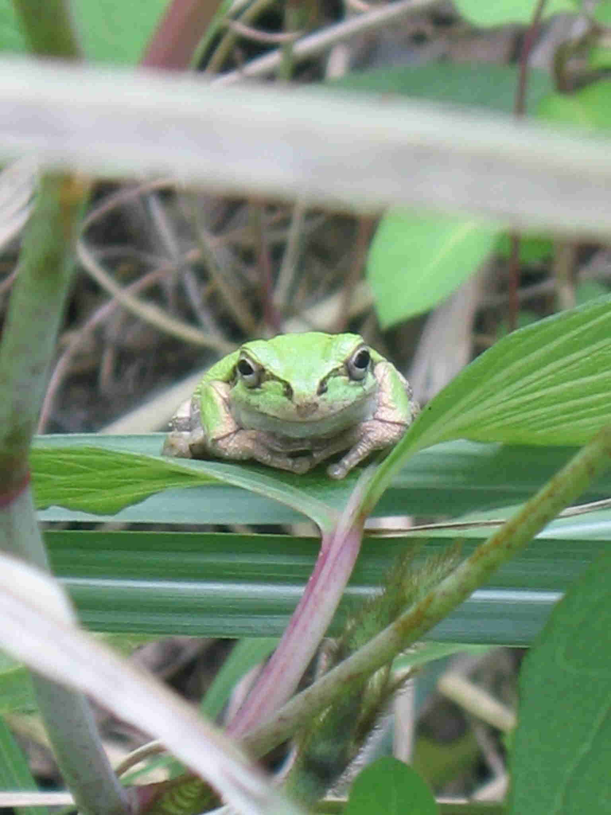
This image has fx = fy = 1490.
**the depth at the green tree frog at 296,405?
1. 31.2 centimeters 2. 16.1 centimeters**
2

